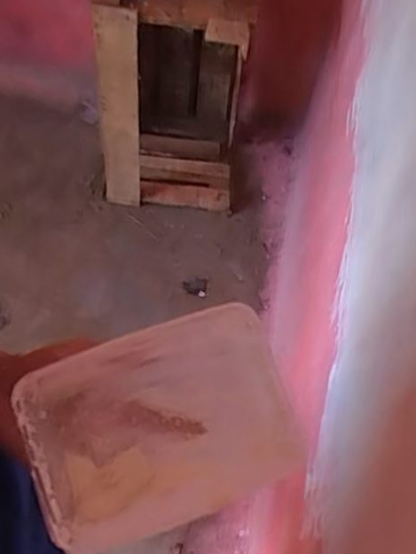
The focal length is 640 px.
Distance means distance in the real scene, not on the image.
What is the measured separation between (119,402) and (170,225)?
4.154 feet

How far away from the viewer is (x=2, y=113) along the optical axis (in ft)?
6.092

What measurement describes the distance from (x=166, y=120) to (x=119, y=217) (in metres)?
0.325

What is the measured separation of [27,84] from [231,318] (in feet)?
5.452

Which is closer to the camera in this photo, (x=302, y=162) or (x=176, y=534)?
(x=176, y=534)

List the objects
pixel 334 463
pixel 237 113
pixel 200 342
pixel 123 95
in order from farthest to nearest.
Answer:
pixel 237 113 > pixel 123 95 > pixel 334 463 > pixel 200 342

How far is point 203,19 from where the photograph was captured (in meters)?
1.298

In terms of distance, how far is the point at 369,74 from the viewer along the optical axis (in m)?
1.002

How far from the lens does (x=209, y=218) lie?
5.658 ft

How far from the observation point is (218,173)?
70.94 inches

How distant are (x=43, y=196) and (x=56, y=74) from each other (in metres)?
0.385

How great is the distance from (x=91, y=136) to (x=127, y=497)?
160.7 cm

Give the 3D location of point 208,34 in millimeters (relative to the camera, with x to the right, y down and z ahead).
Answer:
(0, -493, 1317)

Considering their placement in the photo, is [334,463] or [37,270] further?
[37,270]

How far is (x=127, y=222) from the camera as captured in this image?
171.5 cm

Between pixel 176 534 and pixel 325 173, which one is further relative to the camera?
pixel 325 173

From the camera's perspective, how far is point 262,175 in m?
1.876

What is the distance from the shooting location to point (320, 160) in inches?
71.00

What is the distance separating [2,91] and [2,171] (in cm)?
28.6

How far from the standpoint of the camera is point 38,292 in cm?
163.7

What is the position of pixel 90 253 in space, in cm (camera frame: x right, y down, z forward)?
(-30.5, -5.9, 168.2)

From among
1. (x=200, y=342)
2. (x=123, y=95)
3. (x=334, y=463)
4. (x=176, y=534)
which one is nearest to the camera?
(x=200, y=342)

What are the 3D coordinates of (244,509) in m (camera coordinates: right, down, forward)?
(0.076, 0.487, 1.339)
